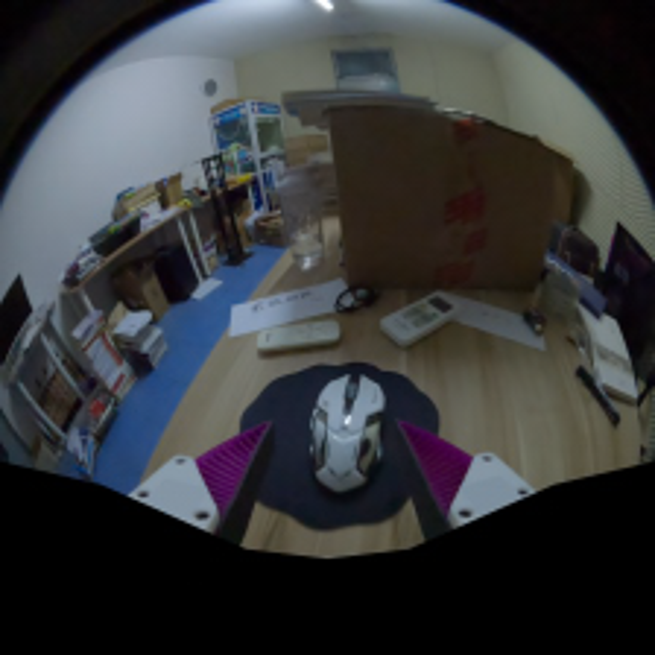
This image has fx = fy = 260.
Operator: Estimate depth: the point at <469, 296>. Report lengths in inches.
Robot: Somewhere near 16.0in.
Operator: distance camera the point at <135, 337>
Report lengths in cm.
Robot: The depth is 119.4cm.
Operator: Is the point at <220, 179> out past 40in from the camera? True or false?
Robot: true
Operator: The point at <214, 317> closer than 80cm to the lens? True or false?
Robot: false
